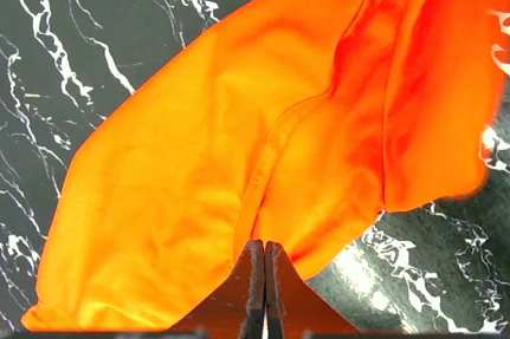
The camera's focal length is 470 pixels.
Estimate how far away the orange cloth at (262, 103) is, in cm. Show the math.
Actual span ~ 17.2 cm
Edges: (215, 26), (346, 242)
Span in the image = sqrt((346 - 215)**2 + (242 - 26)**2) = 253 px
Distance = focal length * actual span / span in the image = 470 * 17.2 / 253 = 32.0 cm
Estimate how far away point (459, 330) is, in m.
0.316
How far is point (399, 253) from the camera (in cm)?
31.9
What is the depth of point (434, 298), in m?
0.317
